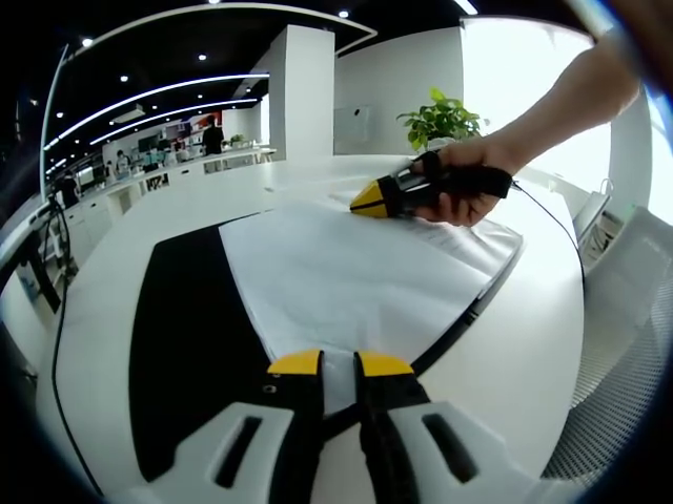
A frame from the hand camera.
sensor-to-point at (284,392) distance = 7.0 centimetres
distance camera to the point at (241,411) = 5.2 centimetres
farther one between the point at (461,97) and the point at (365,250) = The point at (461,97)
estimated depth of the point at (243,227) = 28.7 centimetres
